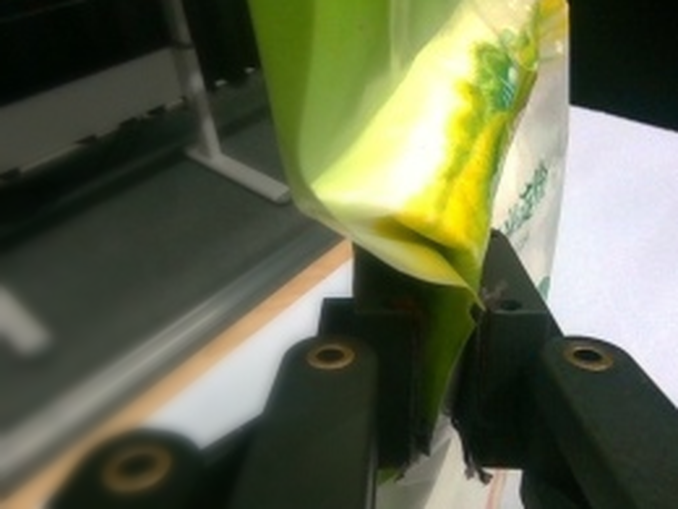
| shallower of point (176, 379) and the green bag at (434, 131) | The green bag at (434, 131). |
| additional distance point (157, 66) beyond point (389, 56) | 1547 mm. |
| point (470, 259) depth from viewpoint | 75 mm. |
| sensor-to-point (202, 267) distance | 1508 mm. |
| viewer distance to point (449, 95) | 77 mm. |
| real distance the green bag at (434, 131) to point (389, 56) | 11 mm. |
